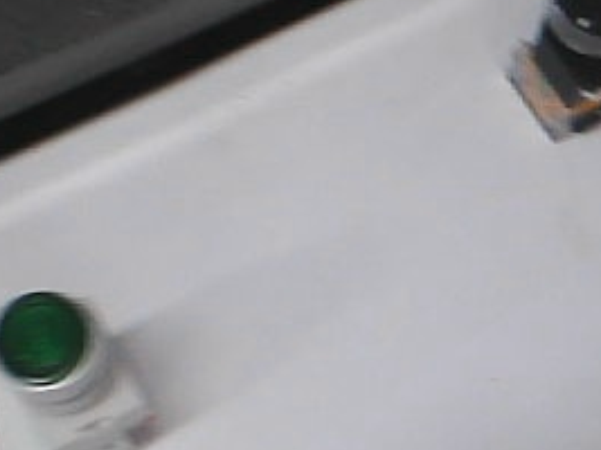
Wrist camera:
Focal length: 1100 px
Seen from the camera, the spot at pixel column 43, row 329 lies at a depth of 27.7 centimetres.
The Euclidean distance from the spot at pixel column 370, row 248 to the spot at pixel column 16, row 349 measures 13.8 centimetres.
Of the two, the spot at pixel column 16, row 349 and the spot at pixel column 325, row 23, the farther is the spot at pixel column 325, row 23.
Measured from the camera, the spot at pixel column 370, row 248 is 37.6 centimetres away.
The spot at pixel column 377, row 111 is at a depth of 39.9 centimetres.
